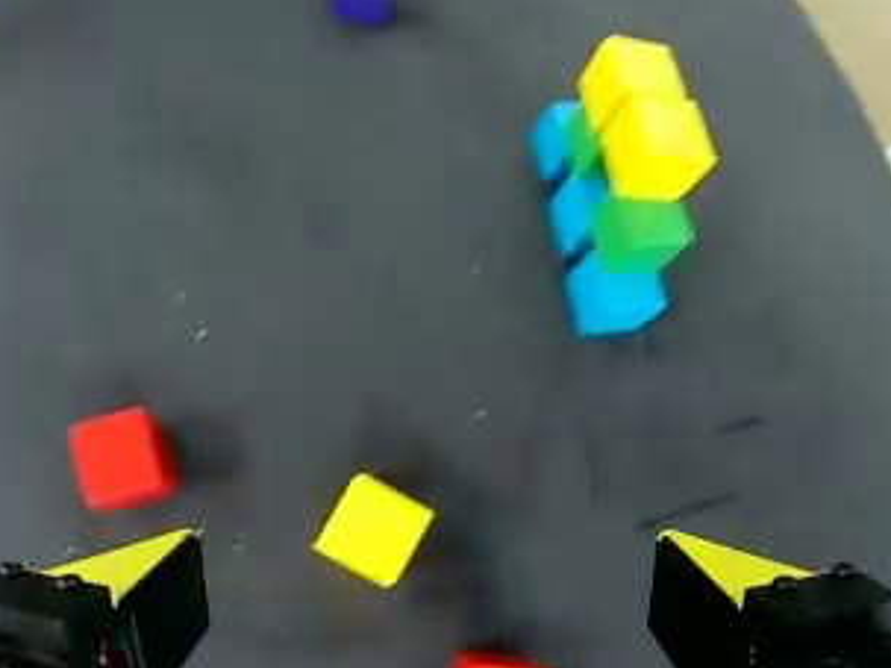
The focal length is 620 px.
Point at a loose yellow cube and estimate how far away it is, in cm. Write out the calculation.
Position in the image: (374, 525)
Edges: (333, 507), (417, 555)
Size in pixels = √((417 - 333)² + (555 - 507)²) = 97 px
Actual size ≈ 3.4 cm
Depth = focal length × actual size / size in pixels = 620 × 3.4 / 97 = 21.7 cm
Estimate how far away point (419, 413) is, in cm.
25.5
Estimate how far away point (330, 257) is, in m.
0.27
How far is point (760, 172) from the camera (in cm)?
35.1
